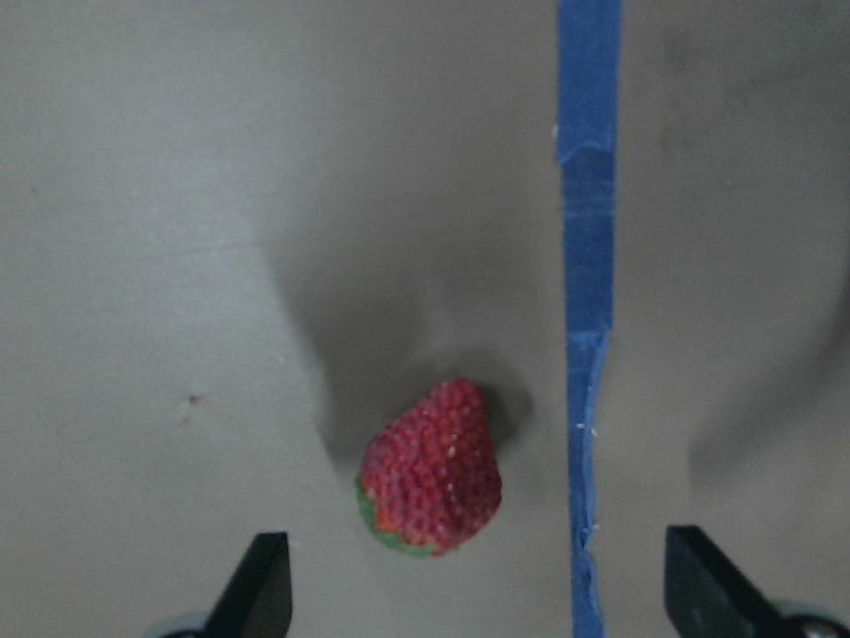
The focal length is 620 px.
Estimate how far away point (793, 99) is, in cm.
10.7
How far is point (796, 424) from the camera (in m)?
0.146
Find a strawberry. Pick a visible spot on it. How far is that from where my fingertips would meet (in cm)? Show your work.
Where the fingertips would meet: pixel (473, 543), depth ≈ 16.0 cm
Strawberry: pixel (429, 481), depth ≈ 12.6 cm
Ahead = object depth - fingertip depth = 12.6 - 16.0 = -3.4 cm
Right of the fingertips ≈ -1.2 cm
Down from the fingertips ≈ -2.5 cm
Total distance = √(ahead² + right² + down²) = √((-3.4)² + (-1.2)² + (-2.5)²) = 4.4 cm
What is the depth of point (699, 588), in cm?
12.7
